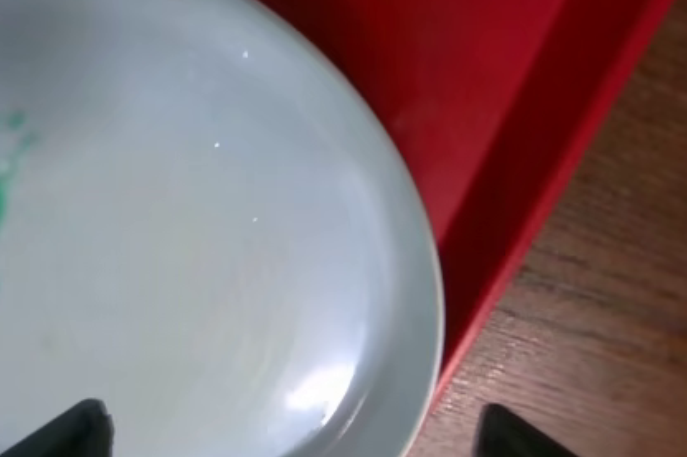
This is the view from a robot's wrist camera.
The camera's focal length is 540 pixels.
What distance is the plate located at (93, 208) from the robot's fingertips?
About 0.080 metres.
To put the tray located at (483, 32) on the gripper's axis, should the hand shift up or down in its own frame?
Up.
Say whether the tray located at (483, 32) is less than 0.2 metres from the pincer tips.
Yes.
